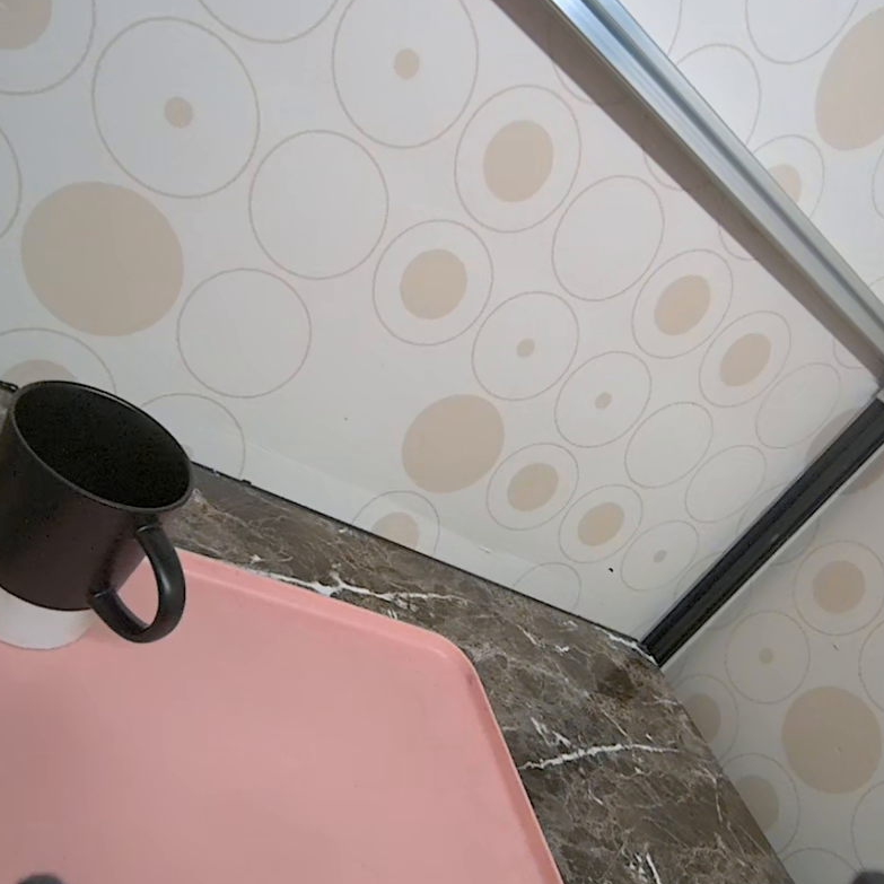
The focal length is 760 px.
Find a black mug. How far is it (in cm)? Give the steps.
Pixel: (125, 458)
Edge pixels: (62, 610), (130, 405)
Span in pixels = √((130 − 62)² + (610 − 405)²) = 216 px
Real span ≈ 10.4 cm
Depth = focal length × real span ÷ span in pixels = 760 × 10.4 ÷ 216 = 36.6 cm
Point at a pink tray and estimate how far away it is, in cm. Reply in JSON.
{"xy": [261, 784], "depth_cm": 41.1}
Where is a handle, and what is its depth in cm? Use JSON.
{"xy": [156, 543], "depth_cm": 35.4}
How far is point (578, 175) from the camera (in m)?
0.61
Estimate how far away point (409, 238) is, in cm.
60.3
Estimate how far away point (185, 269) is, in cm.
56.2
